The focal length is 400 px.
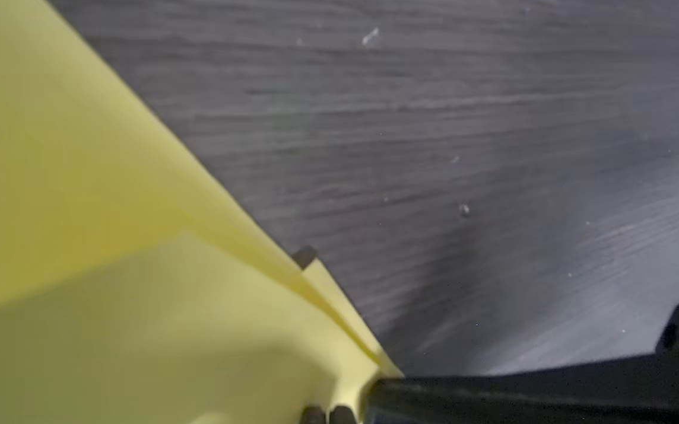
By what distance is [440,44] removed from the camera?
0.294 ft

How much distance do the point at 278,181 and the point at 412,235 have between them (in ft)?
0.136

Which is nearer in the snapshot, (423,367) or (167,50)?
(167,50)

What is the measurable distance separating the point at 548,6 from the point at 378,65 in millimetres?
54

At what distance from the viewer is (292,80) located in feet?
0.243

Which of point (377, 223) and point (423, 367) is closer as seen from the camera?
point (377, 223)

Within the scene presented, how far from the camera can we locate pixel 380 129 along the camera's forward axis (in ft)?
0.289

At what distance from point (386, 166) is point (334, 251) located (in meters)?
0.022

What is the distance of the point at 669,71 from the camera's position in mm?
145

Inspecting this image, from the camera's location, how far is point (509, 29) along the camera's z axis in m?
0.099

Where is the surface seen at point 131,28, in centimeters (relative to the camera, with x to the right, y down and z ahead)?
(-3.1, -2.6, 5.8)

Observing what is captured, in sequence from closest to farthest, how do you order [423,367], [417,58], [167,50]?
[167,50]
[417,58]
[423,367]

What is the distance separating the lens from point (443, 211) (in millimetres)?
107

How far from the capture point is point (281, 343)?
0.301 ft

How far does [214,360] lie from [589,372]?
0.082 m

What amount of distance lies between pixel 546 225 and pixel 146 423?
12.6 centimetres

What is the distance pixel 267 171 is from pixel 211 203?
12 millimetres

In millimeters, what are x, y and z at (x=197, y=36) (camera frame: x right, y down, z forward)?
(-23, -27, 63)

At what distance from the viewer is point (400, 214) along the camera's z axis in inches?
3.93

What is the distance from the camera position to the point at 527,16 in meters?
0.101

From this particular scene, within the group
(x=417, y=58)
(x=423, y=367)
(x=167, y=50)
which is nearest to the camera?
(x=167, y=50)

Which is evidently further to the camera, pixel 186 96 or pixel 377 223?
pixel 377 223

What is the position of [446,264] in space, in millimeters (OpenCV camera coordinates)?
(30, 14, 115)
